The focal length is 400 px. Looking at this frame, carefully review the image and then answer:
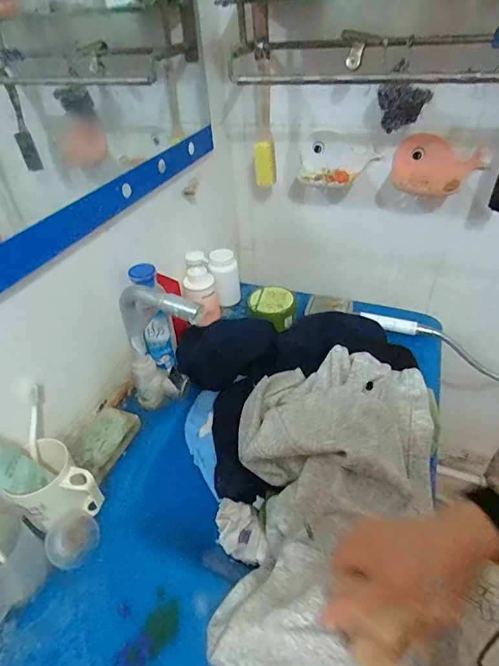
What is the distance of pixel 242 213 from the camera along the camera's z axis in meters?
0.950

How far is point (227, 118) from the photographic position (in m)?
0.820

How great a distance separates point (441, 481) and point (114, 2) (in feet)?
4.468

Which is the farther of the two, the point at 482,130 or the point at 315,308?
the point at 315,308

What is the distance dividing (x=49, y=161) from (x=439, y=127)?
925 mm

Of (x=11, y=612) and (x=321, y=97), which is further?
(x=321, y=97)

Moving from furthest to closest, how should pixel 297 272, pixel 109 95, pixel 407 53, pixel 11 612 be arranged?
pixel 297 272 > pixel 109 95 > pixel 407 53 > pixel 11 612

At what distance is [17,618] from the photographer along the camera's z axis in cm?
45.8

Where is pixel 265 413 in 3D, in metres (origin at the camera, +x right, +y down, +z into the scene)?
(0.026, 0.128, 0.636)

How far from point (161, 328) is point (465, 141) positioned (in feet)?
1.998

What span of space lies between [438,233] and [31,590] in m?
0.894

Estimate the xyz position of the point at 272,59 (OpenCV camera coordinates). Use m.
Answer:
(0.041, -0.483, 0.709)

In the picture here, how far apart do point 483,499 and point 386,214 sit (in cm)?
61.6

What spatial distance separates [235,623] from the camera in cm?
41.9

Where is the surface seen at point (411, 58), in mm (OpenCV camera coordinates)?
(246, -416, 609)

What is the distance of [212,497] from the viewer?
0.666m

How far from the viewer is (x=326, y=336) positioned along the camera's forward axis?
735 mm

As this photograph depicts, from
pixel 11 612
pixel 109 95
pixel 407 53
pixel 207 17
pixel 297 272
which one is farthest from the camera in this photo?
pixel 297 272

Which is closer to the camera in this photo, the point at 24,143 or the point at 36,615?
the point at 36,615

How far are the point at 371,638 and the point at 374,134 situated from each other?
0.736 m

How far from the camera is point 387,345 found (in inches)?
27.71

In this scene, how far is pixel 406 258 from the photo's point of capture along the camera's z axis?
2.971 feet

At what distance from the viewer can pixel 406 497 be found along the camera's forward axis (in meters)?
0.513
